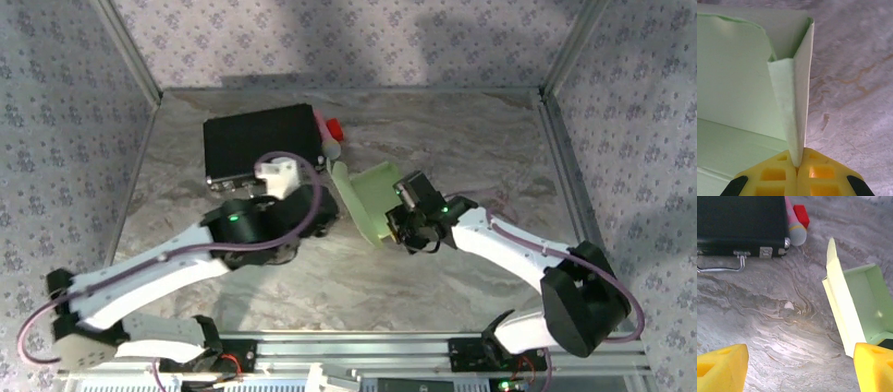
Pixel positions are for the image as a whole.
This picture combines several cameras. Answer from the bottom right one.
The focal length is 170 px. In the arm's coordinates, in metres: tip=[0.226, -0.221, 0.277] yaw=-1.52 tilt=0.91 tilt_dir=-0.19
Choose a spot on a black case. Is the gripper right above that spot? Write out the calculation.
Black case: pixel (723, 213)
Spot straight below the gripper: (760, 361)
Offset right in the picture ≈ -0.109 m
Offset up in the picture ≈ 0.280 m
Picture right, in the arm's axes = (cos(yaw), sin(yaw)) = (cos(-1.52), sin(-1.52)) = (0.051, -0.999)
Picture up, in the arm's axes = (-sin(yaw), cos(yaw)) = (0.999, 0.051)
Move = offset right × picture right + offset up × picture up = -0.109 × (0.051, -0.999) + 0.280 × (0.999, 0.051) = (0.274, 0.123) m
New position = tip + move = (0.226, -0.221) + (0.274, 0.123) = (0.500, -0.098) m
Distance to move = √(0.274² + 0.123²) = 0.300 m
Lined up (within 0.02 m)? 0.300 ≥ 0.02, so no
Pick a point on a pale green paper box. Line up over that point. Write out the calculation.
Pale green paper box: pixel (868, 298)
Spot straight below the gripper: (760, 361)
Offset right in the picture ≈ 0.201 m
Offset up in the picture ≈ 0.122 m
Picture right, in the arm's axes = (cos(yaw), sin(yaw)) = (cos(-1.52), sin(-1.52)) = (0.051, -0.999)
Picture up, in the arm's axes = (-sin(yaw), cos(yaw)) = (0.999, 0.051)
Move = offset right × picture right + offset up × picture up = 0.201 × (0.051, -0.999) + 0.122 × (0.999, 0.051) = (0.132, -0.195) m
New position = tip + move = (0.226, -0.221) + (0.132, -0.195) = (0.358, -0.416) m
Distance to move = √(0.132² + (-0.195)²) = 0.235 m
Lined up before the move (within 0.02 m)? 0.235 ≥ 0.02, so no
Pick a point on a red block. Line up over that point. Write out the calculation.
Red block: pixel (801, 215)
Spot straight below the gripper: (760, 361)
Offset right in the picture ≈ 0.067 m
Offset up in the picture ≈ 0.357 m
Picture right, in the arm's axes = (cos(yaw), sin(yaw)) = (cos(-1.52), sin(-1.52)) = (0.051, -0.999)
Picture up, in the arm's axes = (-sin(yaw), cos(yaw)) = (0.999, 0.051)
Move = offset right × picture right + offset up × picture up = 0.067 × (0.051, -0.999) + 0.357 × (0.999, 0.051) = (0.360, -0.049) m
New position = tip + move = (0.226, -0.221) + (0.360, -0.049) = (0.586, -0.270) m
Distance to move = √(0.360² + (-0.049)²) = 0.363 m
Lined up before the move (within 0.02 m)? 0.363 ≥ 0.02, so no
